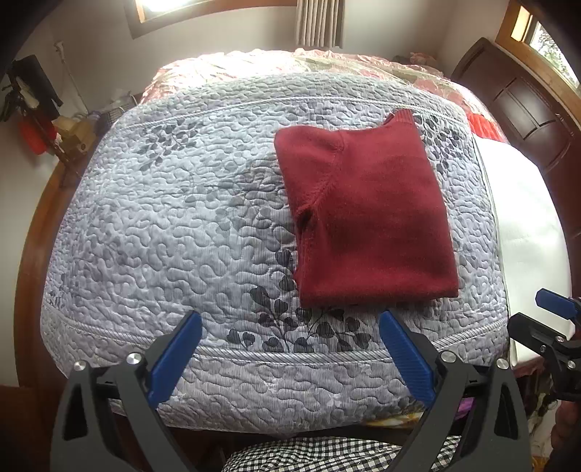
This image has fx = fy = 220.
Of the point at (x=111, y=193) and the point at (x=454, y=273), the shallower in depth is the point at (x=454, y=273).
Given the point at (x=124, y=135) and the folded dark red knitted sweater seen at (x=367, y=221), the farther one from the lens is the point at (x=124, y=135).
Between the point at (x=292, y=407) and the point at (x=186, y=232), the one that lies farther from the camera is the point at (x=186, y=232).
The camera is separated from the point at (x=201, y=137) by 15.0 inches.
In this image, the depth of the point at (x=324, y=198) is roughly 10.4 inches.
